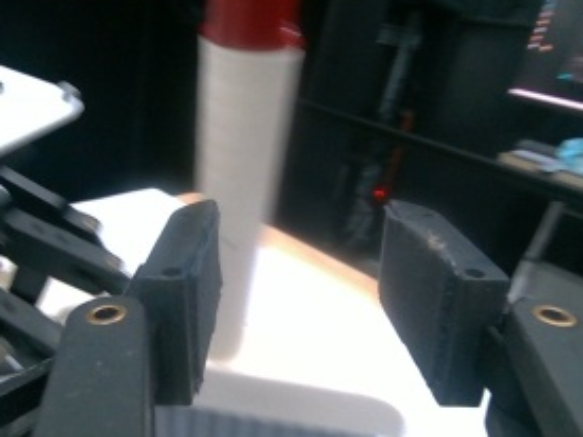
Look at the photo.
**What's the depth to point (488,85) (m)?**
~1.765 m

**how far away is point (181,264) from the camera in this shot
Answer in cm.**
~7.5 cm

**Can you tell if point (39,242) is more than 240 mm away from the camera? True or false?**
False

